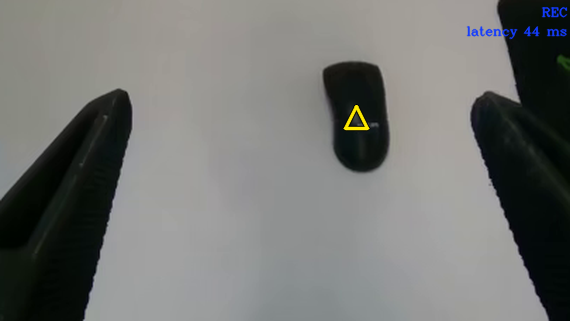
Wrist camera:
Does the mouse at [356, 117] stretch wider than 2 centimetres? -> yes
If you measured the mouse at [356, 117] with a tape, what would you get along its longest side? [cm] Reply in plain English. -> 11.0 centimetres end to end.
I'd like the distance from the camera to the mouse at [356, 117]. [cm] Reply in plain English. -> 42.7 centimetres or so.
